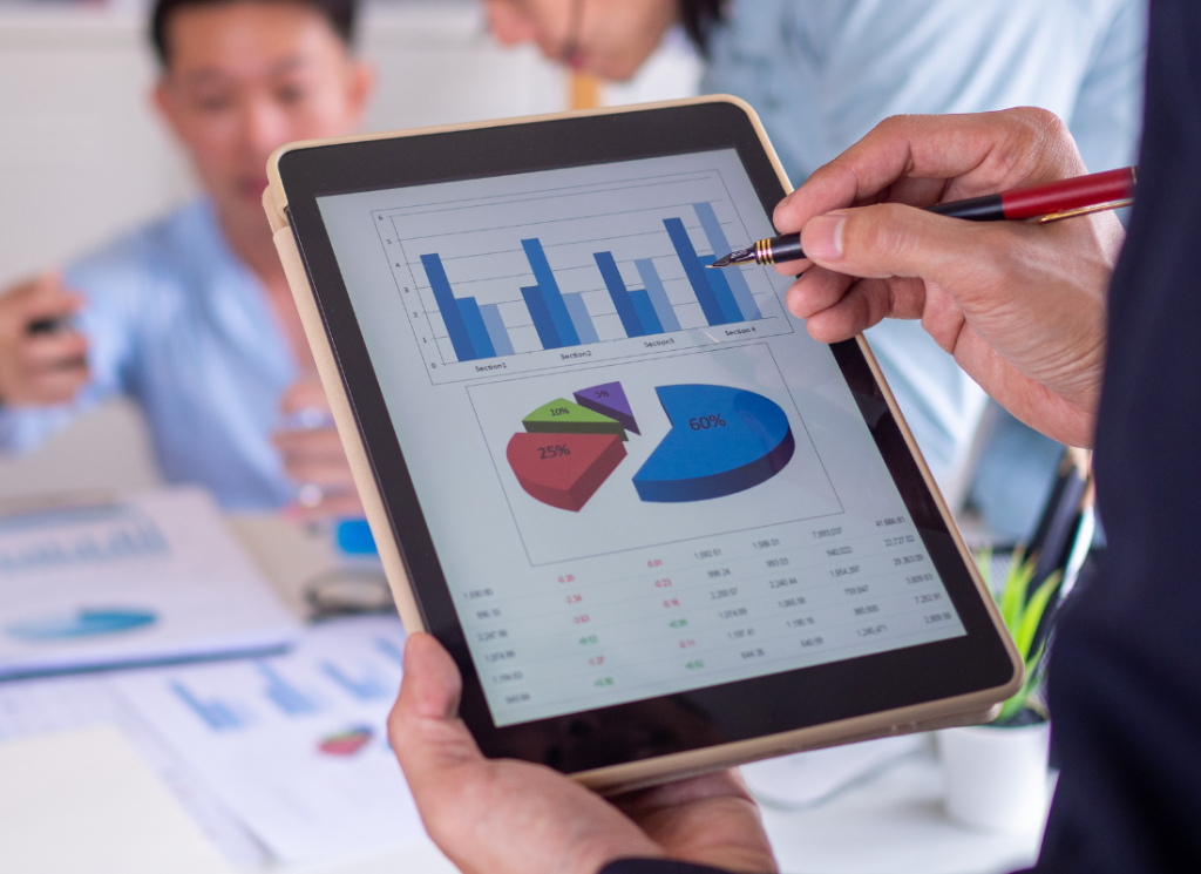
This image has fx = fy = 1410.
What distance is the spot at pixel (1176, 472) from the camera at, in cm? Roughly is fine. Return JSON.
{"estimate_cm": 30}
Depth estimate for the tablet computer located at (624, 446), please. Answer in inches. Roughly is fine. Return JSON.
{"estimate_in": 18}
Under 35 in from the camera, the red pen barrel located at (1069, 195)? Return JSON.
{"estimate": true}
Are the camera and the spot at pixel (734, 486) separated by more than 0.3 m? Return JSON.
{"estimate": true}
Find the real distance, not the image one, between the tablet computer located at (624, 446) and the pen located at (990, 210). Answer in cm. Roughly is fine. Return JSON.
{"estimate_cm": 15}
